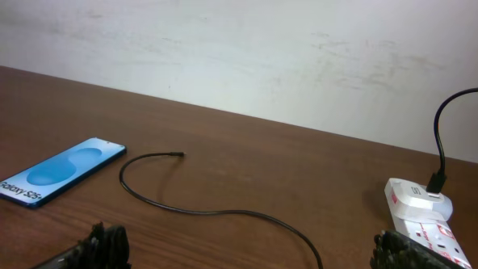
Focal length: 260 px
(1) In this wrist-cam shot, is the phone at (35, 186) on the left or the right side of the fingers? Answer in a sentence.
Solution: To reach the phone at (35, 186), the hand has to go left.
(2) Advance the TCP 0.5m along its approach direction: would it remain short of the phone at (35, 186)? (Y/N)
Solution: N.
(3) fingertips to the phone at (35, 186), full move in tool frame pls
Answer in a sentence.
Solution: The fingertips will meet the phone at (35, 186) after a gripper-frame move of 0.285m to the left, 0.116m down and 0.207m forward.
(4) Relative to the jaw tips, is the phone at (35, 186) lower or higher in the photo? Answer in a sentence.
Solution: The phone at (35, 186) is higher in the photo.
